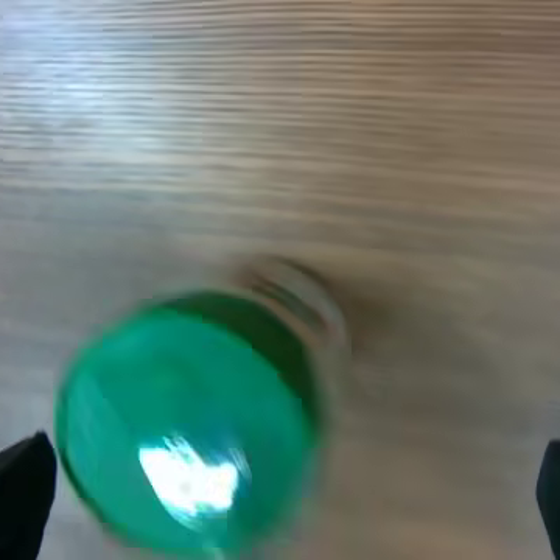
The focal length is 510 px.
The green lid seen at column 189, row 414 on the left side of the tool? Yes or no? Yes.
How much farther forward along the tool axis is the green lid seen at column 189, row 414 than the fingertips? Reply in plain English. The green lid seen at column 189, row 414 is 0.8 inches ahead.
